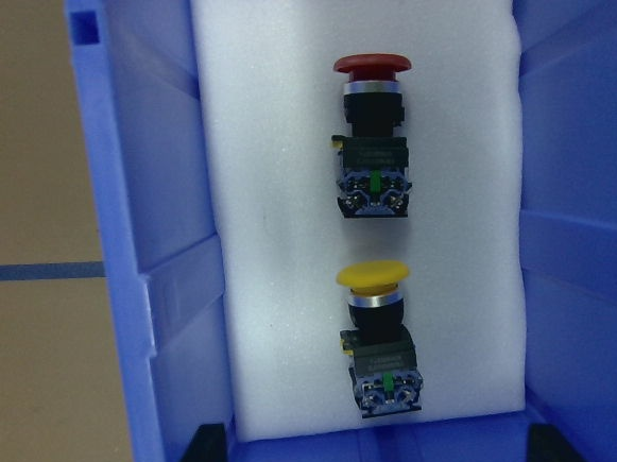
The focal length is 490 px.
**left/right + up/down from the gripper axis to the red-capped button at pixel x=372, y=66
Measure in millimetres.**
1 mm to the right, 138 mm up.

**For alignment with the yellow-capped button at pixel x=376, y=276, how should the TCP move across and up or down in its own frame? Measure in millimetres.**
4 mm to the right, 37 mm up.

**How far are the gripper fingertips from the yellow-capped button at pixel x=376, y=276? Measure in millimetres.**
About 103 mm.

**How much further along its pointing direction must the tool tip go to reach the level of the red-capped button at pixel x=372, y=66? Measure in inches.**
About 3.4 in.

